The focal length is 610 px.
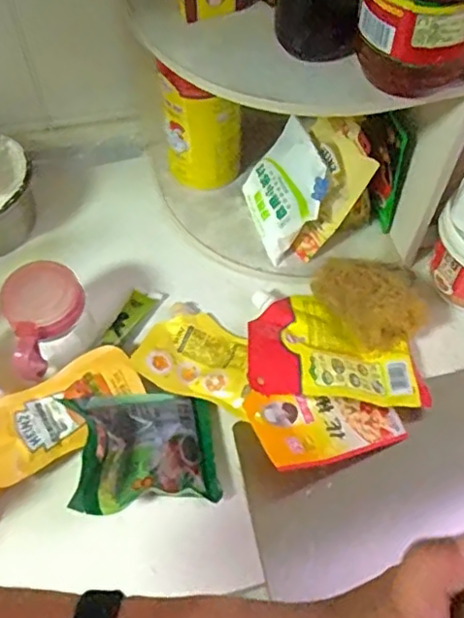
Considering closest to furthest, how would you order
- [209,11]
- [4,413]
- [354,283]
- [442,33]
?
[442,33]
[209,11]
[4,413]
[354,283]

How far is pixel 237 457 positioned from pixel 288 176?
32.1cm

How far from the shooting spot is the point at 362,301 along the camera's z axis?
26.26 inches

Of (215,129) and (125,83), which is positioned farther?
(125,83)

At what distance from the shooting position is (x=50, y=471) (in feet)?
2.083

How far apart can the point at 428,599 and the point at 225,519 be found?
368 millimetres

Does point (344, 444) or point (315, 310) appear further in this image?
point (315, 310)

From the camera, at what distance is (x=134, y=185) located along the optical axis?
0.821 metres

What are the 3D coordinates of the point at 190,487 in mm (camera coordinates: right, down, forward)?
(-40, 172, 614)

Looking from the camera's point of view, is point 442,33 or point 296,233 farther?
point 296,233

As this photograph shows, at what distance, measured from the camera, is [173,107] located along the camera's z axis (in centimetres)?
68.6

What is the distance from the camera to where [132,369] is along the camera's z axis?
2.157 feet

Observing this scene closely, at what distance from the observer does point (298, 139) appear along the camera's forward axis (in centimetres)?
70.9

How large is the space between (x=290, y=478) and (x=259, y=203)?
0.318 m

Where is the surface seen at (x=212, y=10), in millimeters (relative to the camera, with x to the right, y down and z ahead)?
(-19, -277, 539)

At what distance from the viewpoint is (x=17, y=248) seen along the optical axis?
2.540 ft

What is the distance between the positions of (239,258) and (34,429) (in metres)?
0.304

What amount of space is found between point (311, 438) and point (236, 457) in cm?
8.0

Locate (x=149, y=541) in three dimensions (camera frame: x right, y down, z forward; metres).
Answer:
(-0.078, 0.221, 0.610)

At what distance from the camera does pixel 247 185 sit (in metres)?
0.761

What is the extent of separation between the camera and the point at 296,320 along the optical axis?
27.78 inches

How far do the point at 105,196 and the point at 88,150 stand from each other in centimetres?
7.8

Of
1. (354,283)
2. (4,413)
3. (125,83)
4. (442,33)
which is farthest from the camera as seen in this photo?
(125,83)
